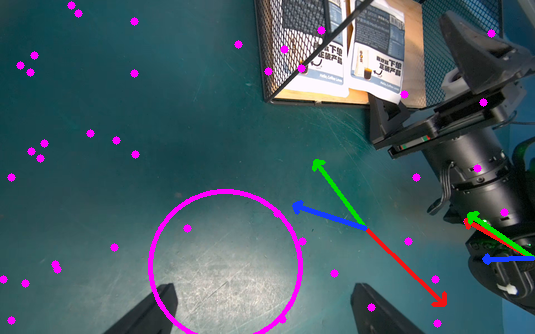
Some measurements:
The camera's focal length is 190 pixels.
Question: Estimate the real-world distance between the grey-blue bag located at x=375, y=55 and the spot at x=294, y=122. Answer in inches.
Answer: ~5.5 inches

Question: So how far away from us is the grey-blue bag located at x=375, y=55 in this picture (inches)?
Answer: The grey-blue bag located at x=375, y=55 sits about 9.3 inches away.

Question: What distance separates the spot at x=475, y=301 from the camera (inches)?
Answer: Its depth is about 15.5 inches.

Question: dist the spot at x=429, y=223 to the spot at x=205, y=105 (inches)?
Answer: Around 15.6 inches, point to point.

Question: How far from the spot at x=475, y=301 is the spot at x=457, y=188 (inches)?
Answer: They're about 15.5 inches apart.

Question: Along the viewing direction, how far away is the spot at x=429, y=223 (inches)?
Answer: The spot at x=429, y=223 sits about 12.7 inches away.

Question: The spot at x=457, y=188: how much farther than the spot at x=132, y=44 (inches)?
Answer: Close to 1.8 inches.

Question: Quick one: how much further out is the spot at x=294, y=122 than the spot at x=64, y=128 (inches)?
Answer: The spot at x=294, y=122 is 3.0 inches farther back.

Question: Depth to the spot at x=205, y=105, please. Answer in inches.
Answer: Maybe 6.8 inches.

